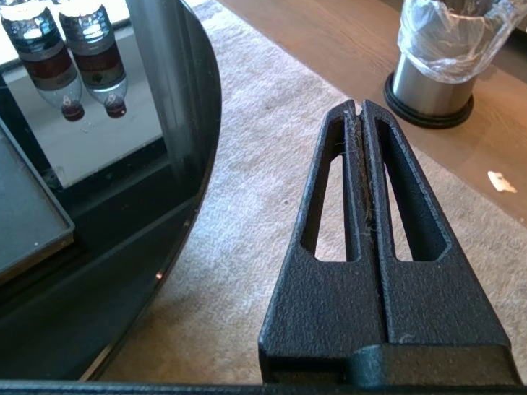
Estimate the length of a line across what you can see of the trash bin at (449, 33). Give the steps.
Physical size: about 21.6 cm
Opposite edges: (403, 5), (492, 59)
Size in the image = sqrt((492 - 403)^2 + (59 - 5)^2) = 104 px
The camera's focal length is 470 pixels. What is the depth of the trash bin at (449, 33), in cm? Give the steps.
Distance from the camera = focal length * physical size / size in the image = 470 * 21.6 / 104 = 97.6 cm
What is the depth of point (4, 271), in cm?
35.5
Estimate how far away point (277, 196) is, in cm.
97.1
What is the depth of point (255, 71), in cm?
123.5
